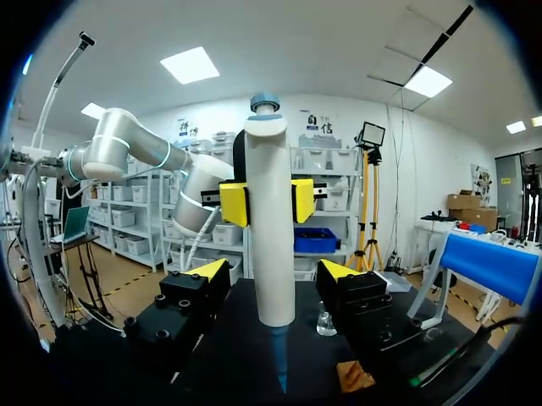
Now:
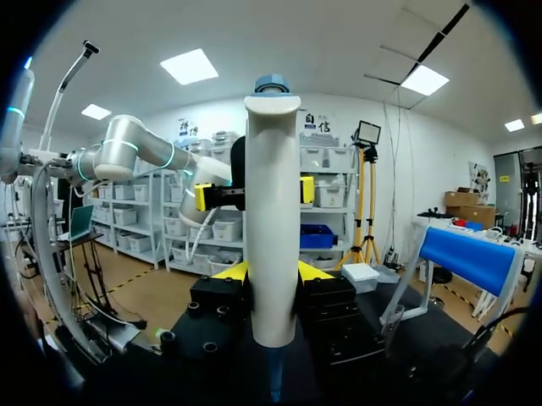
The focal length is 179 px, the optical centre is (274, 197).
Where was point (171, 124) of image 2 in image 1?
[171, 124]
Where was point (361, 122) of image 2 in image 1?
[365, 123]
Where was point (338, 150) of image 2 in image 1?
[341, 151]
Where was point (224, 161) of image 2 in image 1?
[226, 161]
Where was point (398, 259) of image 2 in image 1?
[401, 262]
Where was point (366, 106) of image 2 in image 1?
[368, 107]
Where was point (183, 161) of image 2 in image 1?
[180, 161]
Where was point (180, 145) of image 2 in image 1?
[180, 145]
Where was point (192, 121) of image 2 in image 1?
[192, 121]
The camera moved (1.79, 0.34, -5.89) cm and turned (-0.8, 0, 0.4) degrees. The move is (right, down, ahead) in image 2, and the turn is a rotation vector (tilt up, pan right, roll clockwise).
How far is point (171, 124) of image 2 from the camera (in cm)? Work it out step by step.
Match in image 1: (171, 124)
Lens distortion: too large to triangulate
Depth ≈ 254.7 cm
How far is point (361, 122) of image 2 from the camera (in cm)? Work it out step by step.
Match in image 1: (365, 123)
Lens distortion: too large to triangulate
Depth ≈ 146.4 cm
